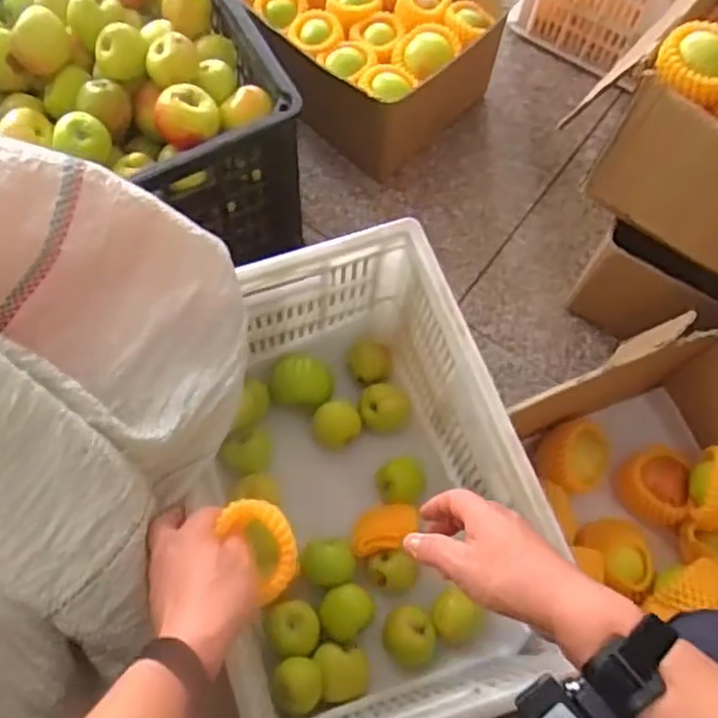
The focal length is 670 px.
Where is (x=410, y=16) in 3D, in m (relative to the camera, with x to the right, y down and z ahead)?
(0.070, -0.490, 1.010)

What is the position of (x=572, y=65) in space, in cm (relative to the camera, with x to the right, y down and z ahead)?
(34.2, -47.6, 117.2)

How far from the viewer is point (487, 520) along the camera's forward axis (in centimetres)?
48.2

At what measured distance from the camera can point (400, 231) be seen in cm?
71.5

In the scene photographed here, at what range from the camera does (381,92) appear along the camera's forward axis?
36.76 inches

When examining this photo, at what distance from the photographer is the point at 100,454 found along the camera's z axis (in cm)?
49.0

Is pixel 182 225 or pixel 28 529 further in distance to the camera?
pixel 182 225

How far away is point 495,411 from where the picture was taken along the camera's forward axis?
0.644 m

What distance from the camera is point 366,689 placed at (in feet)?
2.394

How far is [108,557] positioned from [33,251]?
0.817 ft

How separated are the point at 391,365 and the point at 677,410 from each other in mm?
349

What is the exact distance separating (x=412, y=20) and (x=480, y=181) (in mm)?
249

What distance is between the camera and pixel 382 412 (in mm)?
845

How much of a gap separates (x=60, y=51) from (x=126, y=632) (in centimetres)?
63.8

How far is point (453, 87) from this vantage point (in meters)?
1.055

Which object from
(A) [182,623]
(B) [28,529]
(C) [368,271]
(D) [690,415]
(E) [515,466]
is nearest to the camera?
(A) [182,623]

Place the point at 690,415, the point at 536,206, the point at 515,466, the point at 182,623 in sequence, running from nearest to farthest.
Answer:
the point at 182,623
the point at 515,466
the point at 690,415
the point at 536,206

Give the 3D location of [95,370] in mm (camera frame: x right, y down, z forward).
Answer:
(-215, 9, 530)

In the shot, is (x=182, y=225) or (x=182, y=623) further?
(x=182, y=225)

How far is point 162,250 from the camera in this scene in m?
0.556

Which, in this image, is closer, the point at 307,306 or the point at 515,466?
the point at 515,466

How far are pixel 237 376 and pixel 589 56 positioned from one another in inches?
35.01

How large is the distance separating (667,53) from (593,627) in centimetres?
55.6
